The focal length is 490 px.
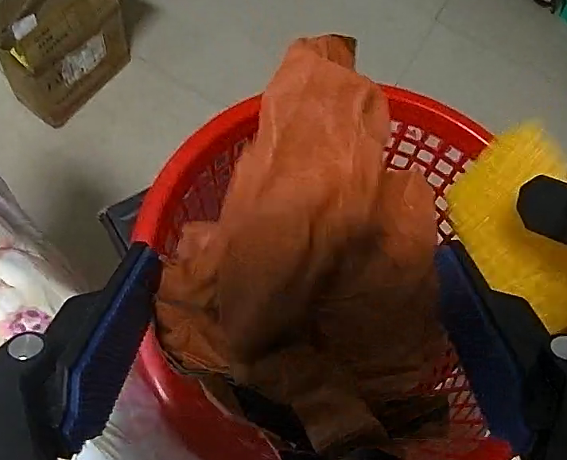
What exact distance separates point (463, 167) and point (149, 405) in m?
0.198

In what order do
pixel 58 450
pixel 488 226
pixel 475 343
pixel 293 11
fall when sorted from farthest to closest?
pixel 293 11
pixel 488 226
pixel 475 343
pixel 58 450

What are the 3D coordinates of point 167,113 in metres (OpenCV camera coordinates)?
(-0.254, -0.248, 1.023)

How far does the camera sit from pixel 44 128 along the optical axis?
97.7cm

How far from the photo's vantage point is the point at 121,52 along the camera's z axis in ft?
3.338

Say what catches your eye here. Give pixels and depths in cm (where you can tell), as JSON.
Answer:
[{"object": "blurred yellow wrapper", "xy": [518, 235]}, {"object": "open cardboard box", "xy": [64, 47], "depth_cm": 84.8}, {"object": "crumpled brown plastic bag", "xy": [326, 206]}, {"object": "red mesh basket", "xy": [199, 158]}]

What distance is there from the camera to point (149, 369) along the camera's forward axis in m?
0.175

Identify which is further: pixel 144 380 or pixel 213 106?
pixel 213 106

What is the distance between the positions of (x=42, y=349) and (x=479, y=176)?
0.525ft

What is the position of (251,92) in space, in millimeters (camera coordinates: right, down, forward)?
(-72, -306, 1066)

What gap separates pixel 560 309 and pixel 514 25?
1.397m

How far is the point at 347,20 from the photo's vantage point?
119.3 centimetres

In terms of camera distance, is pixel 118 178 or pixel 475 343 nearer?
pixel 475 343

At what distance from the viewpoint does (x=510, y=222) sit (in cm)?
16.4

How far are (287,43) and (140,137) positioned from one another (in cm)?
43.5

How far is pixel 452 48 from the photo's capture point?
1184 millimetres

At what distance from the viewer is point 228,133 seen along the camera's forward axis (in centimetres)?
22.6

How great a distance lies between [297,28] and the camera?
1.161 metres
